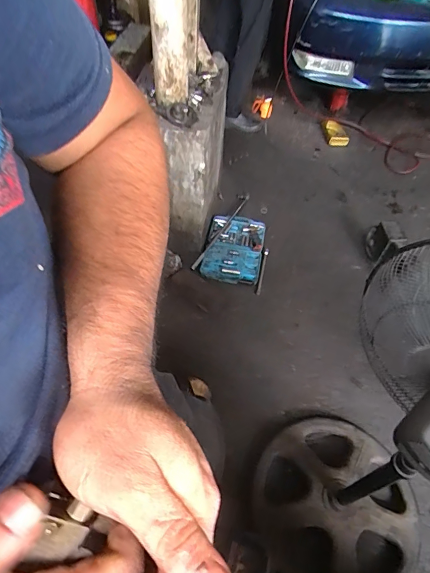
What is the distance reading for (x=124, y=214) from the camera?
262 millimetres

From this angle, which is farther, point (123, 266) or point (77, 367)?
point (123, 266)

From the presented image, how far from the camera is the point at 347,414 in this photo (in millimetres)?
1314

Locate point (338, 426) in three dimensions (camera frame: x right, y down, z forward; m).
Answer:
(0.412, 0.470, 1.285)

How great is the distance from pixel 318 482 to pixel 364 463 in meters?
0.169

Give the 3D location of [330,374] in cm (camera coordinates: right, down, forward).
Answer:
(42.5, 32.3, 141.2)

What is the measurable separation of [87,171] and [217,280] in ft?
4.559

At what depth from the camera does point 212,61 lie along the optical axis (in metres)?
1.637

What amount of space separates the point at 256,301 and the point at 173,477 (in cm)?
143.8

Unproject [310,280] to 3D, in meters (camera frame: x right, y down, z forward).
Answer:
(0.412, -0.025, 1.666)

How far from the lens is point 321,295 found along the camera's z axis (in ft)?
5.304

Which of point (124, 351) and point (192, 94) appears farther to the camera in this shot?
point (192, 94)

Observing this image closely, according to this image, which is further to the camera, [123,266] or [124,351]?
[123,266]

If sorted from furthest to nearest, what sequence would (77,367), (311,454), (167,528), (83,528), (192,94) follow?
(192,94) → (311,454) → (77,367) → (83,528) → (167,528)

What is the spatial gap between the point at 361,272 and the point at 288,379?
64.9 centimetres

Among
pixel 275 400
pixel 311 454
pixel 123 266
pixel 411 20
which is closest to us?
pixel 123 266

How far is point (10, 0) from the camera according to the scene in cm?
18.6

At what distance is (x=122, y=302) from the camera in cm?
22.4

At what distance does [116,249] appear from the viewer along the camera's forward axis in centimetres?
24.6

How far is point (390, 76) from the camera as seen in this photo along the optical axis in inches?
74.87

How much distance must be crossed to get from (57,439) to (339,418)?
4.227ft

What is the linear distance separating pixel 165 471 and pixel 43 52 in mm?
228

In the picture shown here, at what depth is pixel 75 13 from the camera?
23.8cm
